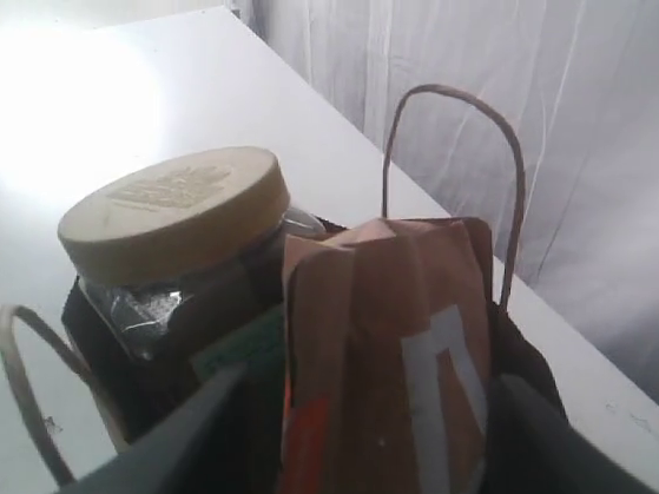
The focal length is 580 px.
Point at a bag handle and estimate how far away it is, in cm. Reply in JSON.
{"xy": [446, 91], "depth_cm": 77.8}
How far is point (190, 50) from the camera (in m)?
1.007
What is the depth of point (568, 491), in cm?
7.8
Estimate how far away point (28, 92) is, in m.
0.875
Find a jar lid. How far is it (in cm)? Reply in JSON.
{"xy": [182, 215], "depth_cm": 22.2}
